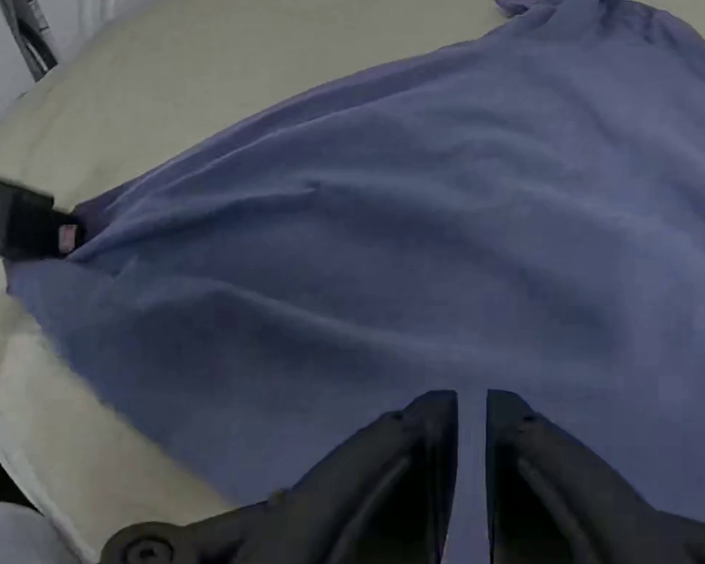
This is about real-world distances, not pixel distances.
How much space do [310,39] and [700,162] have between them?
0.376 metres

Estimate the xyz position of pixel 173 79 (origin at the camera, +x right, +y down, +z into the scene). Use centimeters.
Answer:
(-22.1, -21.6, 42.2)

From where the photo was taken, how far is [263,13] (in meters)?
0.485

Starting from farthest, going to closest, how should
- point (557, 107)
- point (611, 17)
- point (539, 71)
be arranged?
point (611, 17)
point (539, 71)
point (557, 107)

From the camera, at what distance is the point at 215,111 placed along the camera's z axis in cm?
33.9

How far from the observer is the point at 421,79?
26.9cm

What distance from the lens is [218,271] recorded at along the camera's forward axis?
0.746 ft

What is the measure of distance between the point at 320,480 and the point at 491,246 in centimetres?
14.6

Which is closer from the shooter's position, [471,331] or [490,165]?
[471,331]

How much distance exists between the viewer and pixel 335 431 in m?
0.174

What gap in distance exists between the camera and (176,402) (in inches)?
7.93

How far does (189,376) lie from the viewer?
20.6 centimetres

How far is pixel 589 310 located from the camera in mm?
161

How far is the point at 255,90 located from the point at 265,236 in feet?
0.599

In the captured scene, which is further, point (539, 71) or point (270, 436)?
point (539, 71)

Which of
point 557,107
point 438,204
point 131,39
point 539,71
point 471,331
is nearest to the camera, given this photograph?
point 471,331

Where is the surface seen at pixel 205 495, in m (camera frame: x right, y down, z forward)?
(-0.074, 0.100, 0.178)

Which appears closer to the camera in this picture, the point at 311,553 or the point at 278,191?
the point at 311,553

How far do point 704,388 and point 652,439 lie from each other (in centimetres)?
3.3

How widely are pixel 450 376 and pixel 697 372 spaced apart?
109 mm

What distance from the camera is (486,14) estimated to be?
336mm

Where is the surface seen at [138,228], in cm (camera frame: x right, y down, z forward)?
(-14.1, -2.9, 25.2)

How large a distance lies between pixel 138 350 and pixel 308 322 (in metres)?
0.104
